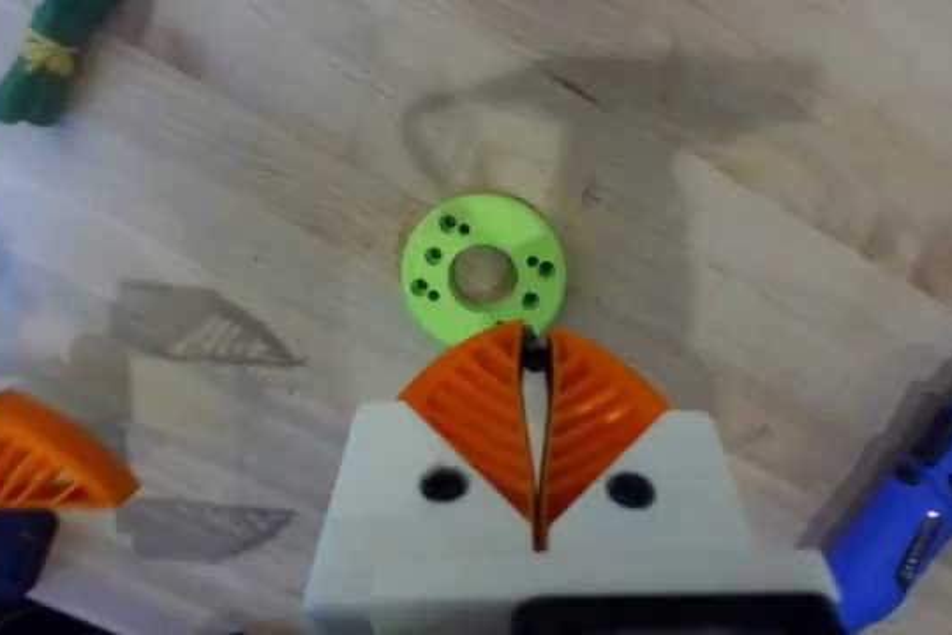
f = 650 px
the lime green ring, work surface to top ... 2 centimeters
